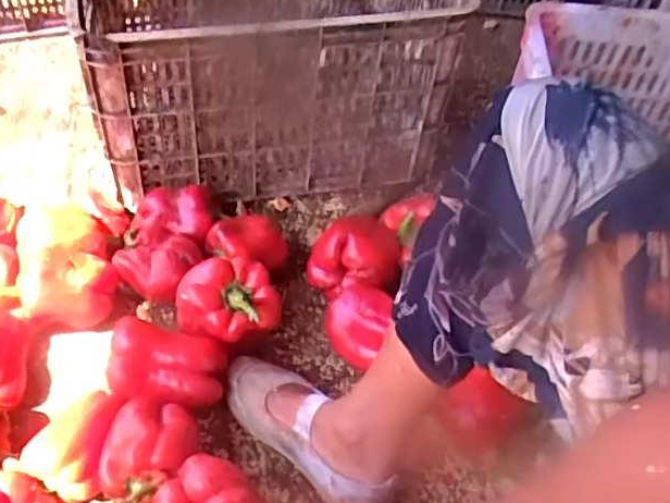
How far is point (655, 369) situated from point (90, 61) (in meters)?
0.673

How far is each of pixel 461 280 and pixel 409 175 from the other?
1.897 feet

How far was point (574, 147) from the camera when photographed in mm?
457

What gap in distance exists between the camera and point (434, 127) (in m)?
1.029

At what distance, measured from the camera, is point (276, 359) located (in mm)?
846

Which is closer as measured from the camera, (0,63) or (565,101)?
(565,101)

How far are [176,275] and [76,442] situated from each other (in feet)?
0.830

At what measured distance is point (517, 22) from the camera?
1402mm

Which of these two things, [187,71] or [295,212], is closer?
[187,71]

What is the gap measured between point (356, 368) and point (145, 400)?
27.1 centimetres

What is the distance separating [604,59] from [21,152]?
0.896m

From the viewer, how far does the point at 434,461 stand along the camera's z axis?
786 millimetres

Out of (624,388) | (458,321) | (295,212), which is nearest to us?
(624,388)

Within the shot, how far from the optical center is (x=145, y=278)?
0.843 m

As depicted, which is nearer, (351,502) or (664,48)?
(351,502)

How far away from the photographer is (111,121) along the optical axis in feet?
2.837

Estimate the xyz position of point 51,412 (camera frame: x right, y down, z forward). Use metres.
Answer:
(-0.340, 0.193, 0.781)

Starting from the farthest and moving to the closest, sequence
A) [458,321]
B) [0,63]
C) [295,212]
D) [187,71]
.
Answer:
[0,63]
[295,212]
[187,71]
[458,321]

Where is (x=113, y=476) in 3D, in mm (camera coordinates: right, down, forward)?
(-218, 221, 645)

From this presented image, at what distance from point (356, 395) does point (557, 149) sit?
0.302 meters

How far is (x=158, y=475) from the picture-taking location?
637mm

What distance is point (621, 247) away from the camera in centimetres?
44.4

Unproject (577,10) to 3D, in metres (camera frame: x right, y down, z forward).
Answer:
(0.298, -0.299, 0.877)
